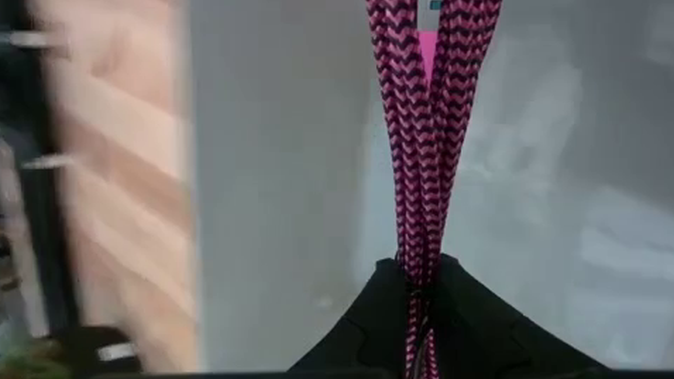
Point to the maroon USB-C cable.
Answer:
[422,112]

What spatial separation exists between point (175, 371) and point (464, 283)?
37.4 cm

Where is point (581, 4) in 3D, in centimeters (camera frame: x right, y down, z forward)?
(7.0, -5.3, 12.6)

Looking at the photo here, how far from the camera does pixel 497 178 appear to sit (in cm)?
15.5

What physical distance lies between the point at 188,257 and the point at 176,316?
0.221ft

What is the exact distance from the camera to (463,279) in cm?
9.0

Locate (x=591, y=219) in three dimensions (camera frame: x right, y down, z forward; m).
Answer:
(0.081, 0.009, 0.138)

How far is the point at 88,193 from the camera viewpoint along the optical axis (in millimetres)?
421

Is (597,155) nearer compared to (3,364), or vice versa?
(597,155)

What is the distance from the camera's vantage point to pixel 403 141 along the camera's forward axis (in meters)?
0.085

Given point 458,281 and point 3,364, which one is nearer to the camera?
point 458,281

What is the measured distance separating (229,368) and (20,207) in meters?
0.328

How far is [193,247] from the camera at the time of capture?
0.319 metres

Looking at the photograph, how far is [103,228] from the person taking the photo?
41.8 cm

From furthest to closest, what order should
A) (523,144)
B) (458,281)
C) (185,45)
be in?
(185,45), (523,144), (458,281)

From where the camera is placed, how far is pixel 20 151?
1.424 feet

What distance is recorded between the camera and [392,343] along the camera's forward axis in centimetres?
6.5

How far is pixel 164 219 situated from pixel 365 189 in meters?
0.195
